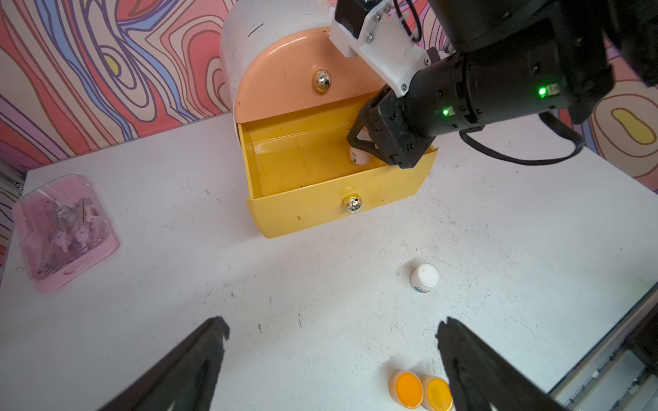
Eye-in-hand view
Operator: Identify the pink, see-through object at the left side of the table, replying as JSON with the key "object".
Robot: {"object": "plastic tray"}
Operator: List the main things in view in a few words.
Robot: Robot arm, yellow drawer, small round containers, pink tray, white table, patterned backdrop
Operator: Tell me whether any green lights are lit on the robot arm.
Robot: Yes, green lights are lit on the robot arm.
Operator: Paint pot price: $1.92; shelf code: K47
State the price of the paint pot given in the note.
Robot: The paint pot costs $1.92.
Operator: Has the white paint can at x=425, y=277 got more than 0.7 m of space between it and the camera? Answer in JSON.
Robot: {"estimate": false}
